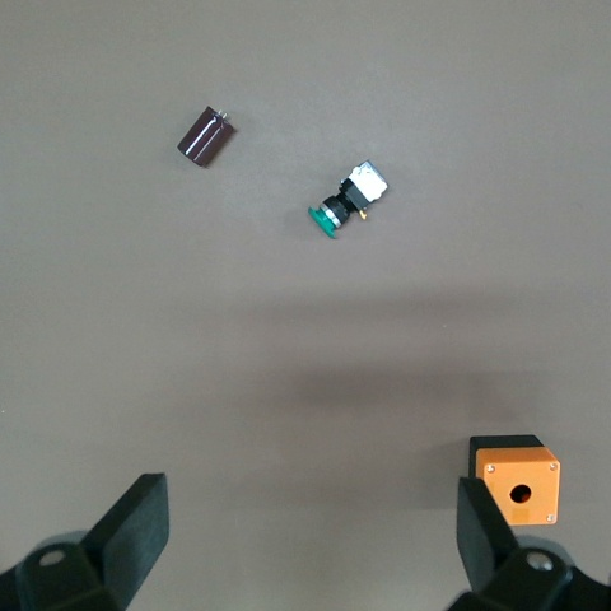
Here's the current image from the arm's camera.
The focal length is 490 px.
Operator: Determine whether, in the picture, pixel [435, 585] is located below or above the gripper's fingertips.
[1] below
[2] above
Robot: [1] below
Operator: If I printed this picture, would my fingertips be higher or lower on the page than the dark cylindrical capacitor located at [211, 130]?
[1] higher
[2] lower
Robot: [2] lower
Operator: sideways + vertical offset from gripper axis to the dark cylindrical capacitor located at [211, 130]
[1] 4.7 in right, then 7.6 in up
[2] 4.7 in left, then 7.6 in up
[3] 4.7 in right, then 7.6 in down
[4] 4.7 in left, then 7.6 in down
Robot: [2] 4.7 in left, then 7.6 in up
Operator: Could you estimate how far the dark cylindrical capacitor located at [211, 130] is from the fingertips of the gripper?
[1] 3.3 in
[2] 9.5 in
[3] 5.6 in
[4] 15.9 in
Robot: [4] 15.9 in
